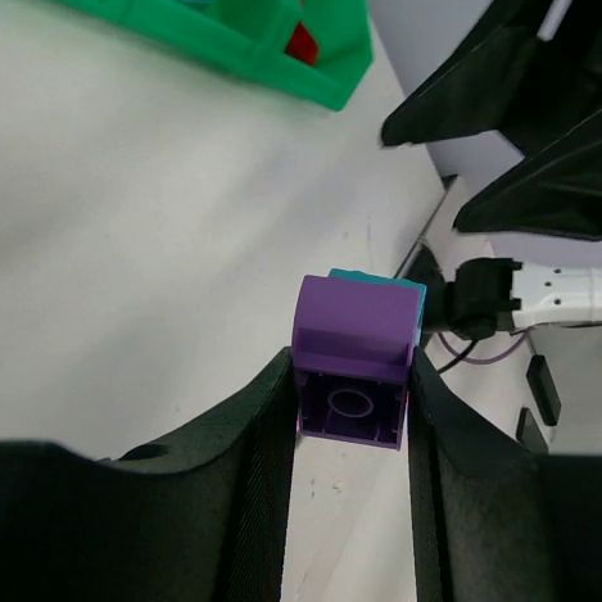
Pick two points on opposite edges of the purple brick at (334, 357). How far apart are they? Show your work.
Real size ≈ 3.0 cm
Edges: (292, 351), (408, 368)
Size in pixels = √((408 − 292)² + (368 − 351)²) = 117 px
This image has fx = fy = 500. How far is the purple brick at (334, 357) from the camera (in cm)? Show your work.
Distance from the camera = focal length × real size ÷ size in pixels = 500 × 3.0 ÷ 117 = 12.8 cm
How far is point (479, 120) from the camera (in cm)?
24.3
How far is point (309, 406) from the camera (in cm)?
14.3
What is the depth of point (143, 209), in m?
0.37
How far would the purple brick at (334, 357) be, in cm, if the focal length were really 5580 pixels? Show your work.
Distance from the camera = focal length × real size ÷ size in pixels = 5580 × 3.0 ÷ 117 = 143.1 cm
